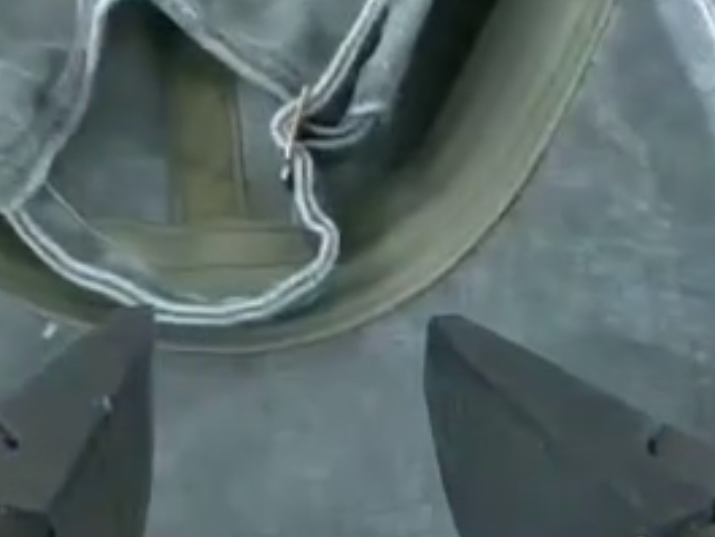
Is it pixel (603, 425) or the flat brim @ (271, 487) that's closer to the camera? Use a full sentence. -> Of pixel (603, 425) and the flat brim @ (271, 487), the lower depth value goes to pixel (603, 425).
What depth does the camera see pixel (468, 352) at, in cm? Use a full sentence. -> Seen from the camera, pixel (468, 352) lies at a depth of 9.6 cm.
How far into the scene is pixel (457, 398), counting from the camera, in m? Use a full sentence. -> The distance from the camera to pixel (457, 398) is 0.098 m.
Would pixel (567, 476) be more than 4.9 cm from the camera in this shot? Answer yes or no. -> Yes
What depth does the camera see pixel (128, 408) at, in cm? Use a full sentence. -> In this image, the depth of pixel (128, 408) is roughly 8.2 cm.
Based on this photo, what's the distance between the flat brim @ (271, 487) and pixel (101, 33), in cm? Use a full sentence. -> A straight line from the flat brim @ (271, 487) to pixel (101, 33) would be 8.3 cm long.
